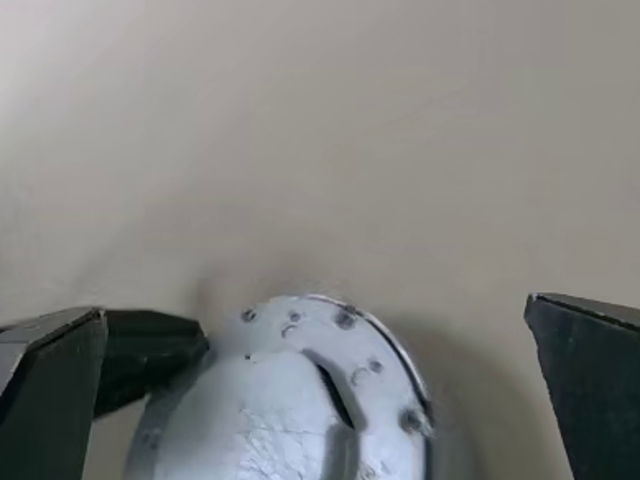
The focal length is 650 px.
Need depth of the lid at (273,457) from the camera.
Approximately 16.0 cm.
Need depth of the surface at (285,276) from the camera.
Approximately 22.5 cm.
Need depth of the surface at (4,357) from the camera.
Approximately 7.0 cm.
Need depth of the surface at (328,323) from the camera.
Approximately 17.2 cm.
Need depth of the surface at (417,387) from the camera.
Approximately 15.5 cm.
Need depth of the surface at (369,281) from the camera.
Approximately 20.5 cm.
